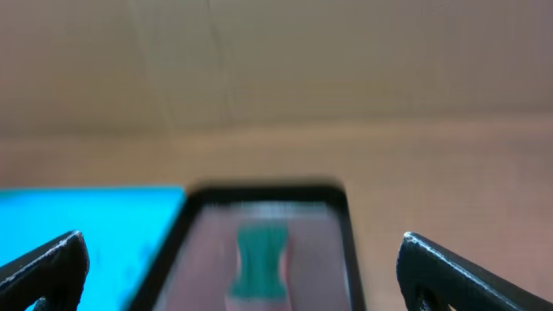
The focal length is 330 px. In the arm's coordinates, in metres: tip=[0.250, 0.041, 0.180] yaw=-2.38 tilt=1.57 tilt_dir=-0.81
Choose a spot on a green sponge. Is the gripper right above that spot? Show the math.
Green sponge: at (260, 256)
Spot straight below the gripper: below the picture
Offset right in the picture ≈ -0.008 m
Offset up in the picture ≈ 0.170 m
Picture right, in the arm's axes = (cos(yaw), sin(yaw)) = (cos(-2.38), sin(-2.38)) = (-0.724, -0.690)
Picture up, in the arm's axes = (-sin(yaw), cos(yaw)) = (0.690, -0.724)
Move = offset right × picture right + offset up × picture up = -0.008 × (-0.724, -0.690) + 0.170 × (0.690, -0.724) = (0.123, -0.118) m
Target = tip + move = (0.250, 0.041) + (0.123, -0.118) = (0.373, -0.077) m
Length of the move = √(0.123² + (-0.118)²) = 0.170 m
Lined up (within 0.02 m)? 0.170 ≥ 0.02, so no
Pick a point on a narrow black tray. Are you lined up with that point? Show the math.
Narrow black tray: at (263, 191)
Spot straight below the gripper: below the picture
Offset right in the picture ≈ 0.001 m
Offset up in the picture ≈ 0.260 m
Picture right, in the arm's axes = (cos(yaw), sin(yaw)) = (cos(-2.38), sin(-2.38)) = (-0.724, -0.690)
Picture up, in the arm's axes = (-sin(yaw), cos(yaw)) = (0.690, -0.724)
Move = offset right × picture right + offset up × picture up = 0.001 × (-0.724, -0.690) + 0.260 × (0.690, -0.724) = (0.179, -0.189) m
Target = tip + move = (0.250, 0.041) + (0.179, -0.189) = (0.429, -0.148) m
Length of the move = √(0.179² + (-0.189)²) = 0.260 m
Lined up (within 0.02 m)? 0.260 ≥ 0.02, so no
